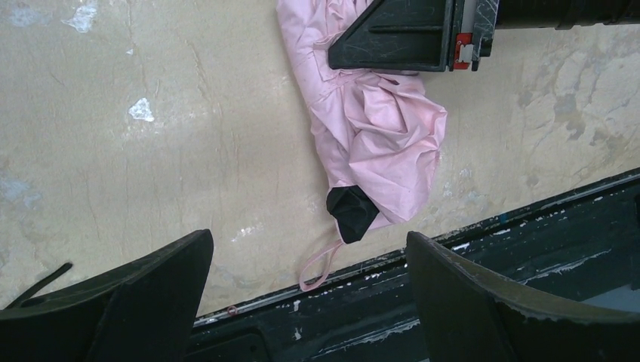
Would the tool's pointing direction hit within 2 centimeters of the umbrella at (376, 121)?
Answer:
No.
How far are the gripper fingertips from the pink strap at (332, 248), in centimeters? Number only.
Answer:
15.3
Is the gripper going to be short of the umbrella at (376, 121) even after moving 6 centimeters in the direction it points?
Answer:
Yes.
